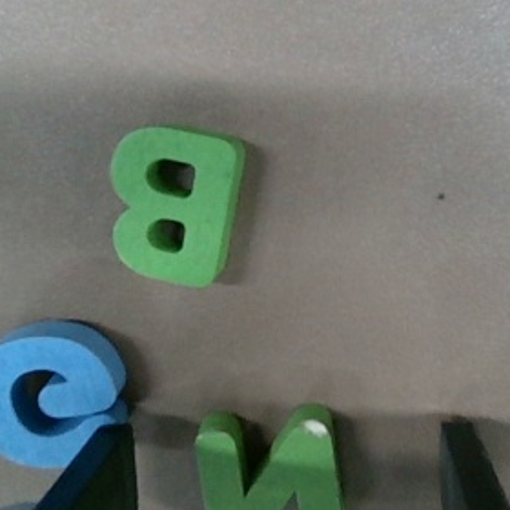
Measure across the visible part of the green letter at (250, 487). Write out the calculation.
Real size ≈ 3.0 cm
Opposite edges: (202, 492), (340, 478)
Apparent size = √((340 - 202)² + (492 - 478)²) = 139 px
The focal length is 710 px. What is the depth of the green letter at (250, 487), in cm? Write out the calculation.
Distance = focal length × real size / apparent size = 710 × 3.0 / 139 = 15.3 cm
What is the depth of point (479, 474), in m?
0.13
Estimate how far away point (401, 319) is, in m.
0.15
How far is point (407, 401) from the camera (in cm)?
15.2
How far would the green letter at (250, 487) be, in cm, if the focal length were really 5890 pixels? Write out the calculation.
Distance = focal length × real size / apparent size = 5890 × 3.0 / 139 = 127.1 cm
